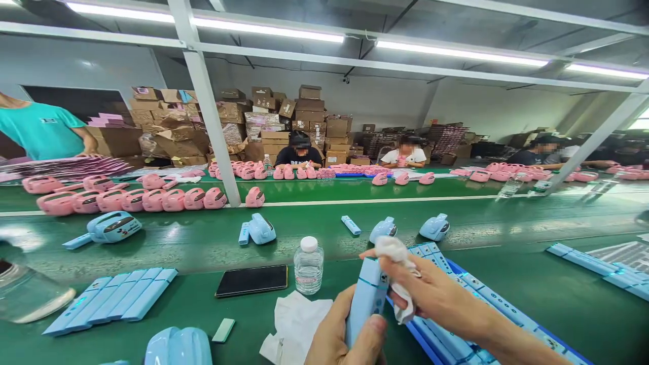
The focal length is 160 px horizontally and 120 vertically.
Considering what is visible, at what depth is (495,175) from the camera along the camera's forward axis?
60.63 inches

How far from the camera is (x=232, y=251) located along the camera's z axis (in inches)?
20.79

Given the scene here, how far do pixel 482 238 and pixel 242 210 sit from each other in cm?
108.7

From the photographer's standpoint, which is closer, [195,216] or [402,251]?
[402,251]

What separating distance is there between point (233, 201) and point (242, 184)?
0.57 m

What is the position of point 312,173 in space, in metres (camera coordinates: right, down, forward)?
(-0.050, -0.123, 1.247)

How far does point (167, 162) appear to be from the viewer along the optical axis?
3286 millimetres

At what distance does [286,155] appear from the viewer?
5.137 ft

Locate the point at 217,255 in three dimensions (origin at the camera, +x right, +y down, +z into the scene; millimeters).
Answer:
(-329, 304, 511)

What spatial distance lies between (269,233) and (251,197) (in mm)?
307

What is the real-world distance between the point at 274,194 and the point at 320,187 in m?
0.42

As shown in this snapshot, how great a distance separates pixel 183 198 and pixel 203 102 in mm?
553

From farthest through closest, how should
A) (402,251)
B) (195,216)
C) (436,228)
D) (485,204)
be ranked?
(485,204)
(195,216)
(436,228)
(402,251)

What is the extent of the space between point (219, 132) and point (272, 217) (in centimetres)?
53.4

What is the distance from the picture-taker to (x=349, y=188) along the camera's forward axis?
1445 millimetres

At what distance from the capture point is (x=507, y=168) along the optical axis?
5.977 feet

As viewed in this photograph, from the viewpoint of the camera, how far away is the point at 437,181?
55.14 inches

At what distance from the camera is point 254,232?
1.761ft

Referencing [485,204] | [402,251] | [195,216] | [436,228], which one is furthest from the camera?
[485,204]

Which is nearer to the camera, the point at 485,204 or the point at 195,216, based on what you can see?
the point at 195,216

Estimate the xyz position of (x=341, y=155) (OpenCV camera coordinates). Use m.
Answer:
(0.512, -0.890, 3.593)

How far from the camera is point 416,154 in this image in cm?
179.1
